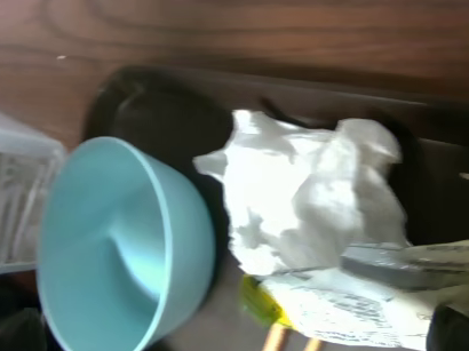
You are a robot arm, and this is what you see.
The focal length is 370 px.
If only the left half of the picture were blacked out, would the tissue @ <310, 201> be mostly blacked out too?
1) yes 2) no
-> 2
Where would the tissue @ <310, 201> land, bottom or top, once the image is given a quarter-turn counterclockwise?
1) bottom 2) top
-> 2
